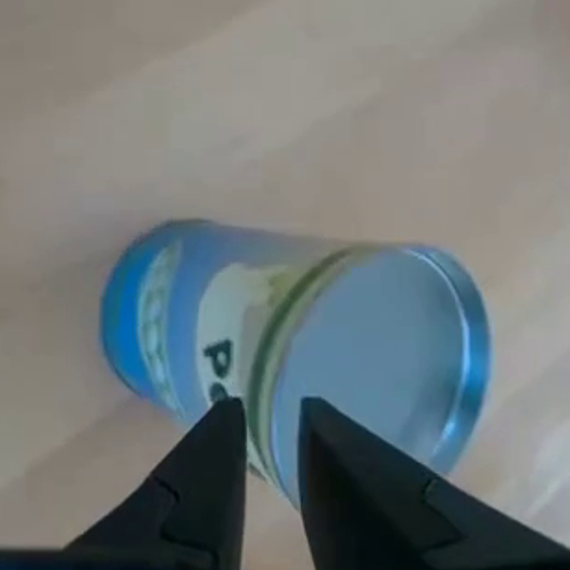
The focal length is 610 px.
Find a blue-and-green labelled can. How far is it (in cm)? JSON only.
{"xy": [296, 344], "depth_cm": 12.7}
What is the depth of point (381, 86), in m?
0.243
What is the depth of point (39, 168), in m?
0.182
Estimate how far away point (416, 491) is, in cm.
7.1
